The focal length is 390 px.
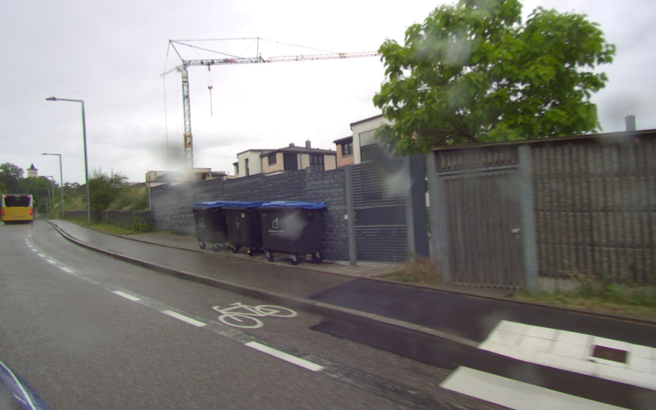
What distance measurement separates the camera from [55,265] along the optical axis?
10.4 metres

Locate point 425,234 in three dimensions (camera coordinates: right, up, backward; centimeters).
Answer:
(183, -55, -724)

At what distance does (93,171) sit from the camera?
27.9m

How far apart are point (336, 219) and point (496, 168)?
3571mm

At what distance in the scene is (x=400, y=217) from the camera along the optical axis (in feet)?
25.0

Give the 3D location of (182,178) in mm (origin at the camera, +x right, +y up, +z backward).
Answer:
(-27751, 4944, -73469)

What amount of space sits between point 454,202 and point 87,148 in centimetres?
2628

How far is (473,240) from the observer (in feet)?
22.3

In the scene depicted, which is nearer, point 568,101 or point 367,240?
point 367,240

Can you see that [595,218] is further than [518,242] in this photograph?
No

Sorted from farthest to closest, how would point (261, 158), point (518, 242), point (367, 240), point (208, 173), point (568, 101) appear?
1. point (208, 173)
2. point (261, 158)
3. point (568, 101)
4. point (367, 240)
5. point (518, 242)

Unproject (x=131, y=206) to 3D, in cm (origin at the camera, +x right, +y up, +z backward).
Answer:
(-1181, -7, -2322)

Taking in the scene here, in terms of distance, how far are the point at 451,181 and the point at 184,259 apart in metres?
7.15

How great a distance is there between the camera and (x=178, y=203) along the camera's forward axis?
1570cm

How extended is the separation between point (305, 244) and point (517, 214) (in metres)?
4.11

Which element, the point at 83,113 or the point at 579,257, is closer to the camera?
the point at 579,257

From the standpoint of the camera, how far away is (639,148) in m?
5.43

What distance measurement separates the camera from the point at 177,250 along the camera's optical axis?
11.8 meters

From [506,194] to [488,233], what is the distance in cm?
70

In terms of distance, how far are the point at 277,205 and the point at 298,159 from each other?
115 ft

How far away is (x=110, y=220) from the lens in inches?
939

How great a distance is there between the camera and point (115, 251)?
1259 centimetres

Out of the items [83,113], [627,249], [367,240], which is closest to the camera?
[627,249]
